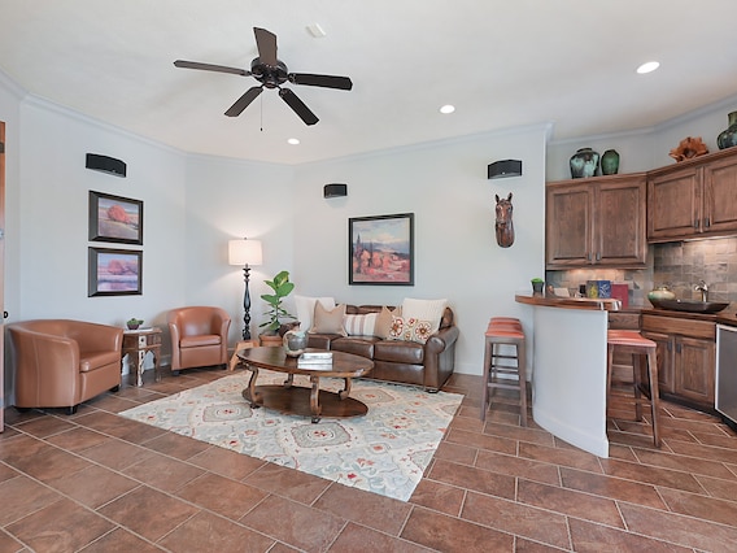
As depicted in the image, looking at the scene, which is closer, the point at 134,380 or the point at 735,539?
the point at 735,539

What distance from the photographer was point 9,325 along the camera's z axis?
340 cm

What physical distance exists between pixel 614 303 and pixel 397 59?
2.45 metres

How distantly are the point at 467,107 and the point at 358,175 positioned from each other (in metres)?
1.99

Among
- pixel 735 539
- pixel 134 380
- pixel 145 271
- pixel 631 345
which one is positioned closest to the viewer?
pixel 735 539

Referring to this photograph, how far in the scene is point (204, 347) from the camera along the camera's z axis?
4582 mm

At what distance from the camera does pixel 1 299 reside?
9.32ft

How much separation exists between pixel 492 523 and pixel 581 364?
4.49 ft

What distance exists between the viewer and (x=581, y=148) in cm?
453

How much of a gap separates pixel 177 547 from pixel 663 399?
434 cm

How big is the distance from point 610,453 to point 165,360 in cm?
517

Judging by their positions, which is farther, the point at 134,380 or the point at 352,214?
the point at 352,214

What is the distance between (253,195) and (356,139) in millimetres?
1970

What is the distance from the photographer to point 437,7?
2345 mm

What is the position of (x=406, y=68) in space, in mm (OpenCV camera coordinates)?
(326, -1767, 3050)

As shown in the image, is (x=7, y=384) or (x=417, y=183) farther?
(x=417, y=183)

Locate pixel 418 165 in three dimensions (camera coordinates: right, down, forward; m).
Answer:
(0.69, -1.52, 4.92)

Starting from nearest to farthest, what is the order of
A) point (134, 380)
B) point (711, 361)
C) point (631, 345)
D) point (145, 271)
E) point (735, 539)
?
point (735, 539)
point (631, 345)
point (711, 361)
point (134, 380)
point (145, 271)

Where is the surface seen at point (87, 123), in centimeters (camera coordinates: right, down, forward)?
(-322, -175, 418)

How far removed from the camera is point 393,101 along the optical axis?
3.65m

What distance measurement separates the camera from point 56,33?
270 cm

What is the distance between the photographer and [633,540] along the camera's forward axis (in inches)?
66.0

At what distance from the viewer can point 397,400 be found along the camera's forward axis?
11.8ft
